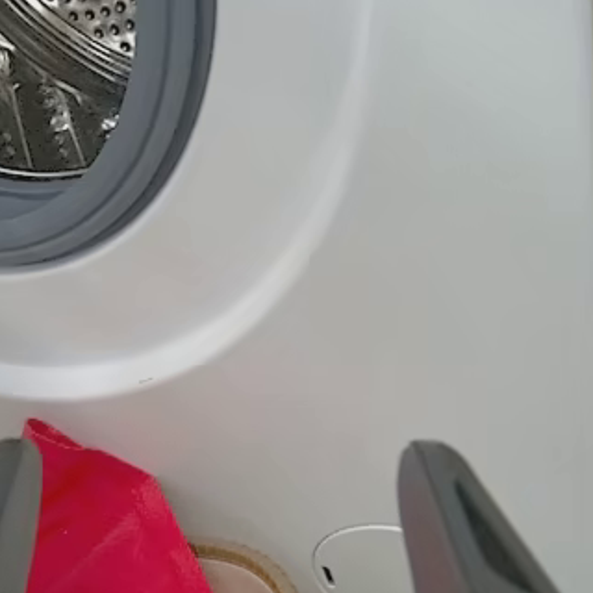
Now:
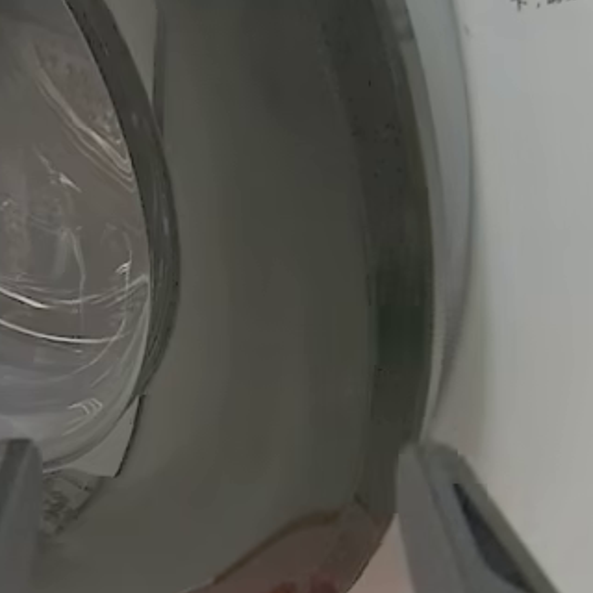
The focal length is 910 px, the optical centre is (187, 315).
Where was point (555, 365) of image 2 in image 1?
[440, 127]
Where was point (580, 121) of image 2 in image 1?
out of view
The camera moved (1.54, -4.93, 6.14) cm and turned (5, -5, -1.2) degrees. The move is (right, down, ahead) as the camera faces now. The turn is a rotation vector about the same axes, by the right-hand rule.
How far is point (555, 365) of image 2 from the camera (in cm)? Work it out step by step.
Match in image 1: (440, 127)
Lens distortion: small
Corrected for the turn = (440, 127) rotated by (-5, 5, 1.2) degrees = (527, 211)
Shift in y = 211 - 365 = -154 px
Pixels from centre = 211 - 315 = -104 px
Depth = (focal length * move down - pixels from centre * move ahead) / shift = (910 * (-4.93) - (-104) * 6.14) / (-154) = (-4486.3 - (-638.56)) / (-154) = -3847.74 / (-154) = 25.0 cm
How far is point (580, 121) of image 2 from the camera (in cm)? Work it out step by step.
Match in image 1: out of view, so can't triangulate
Depth: about 20.8 cm
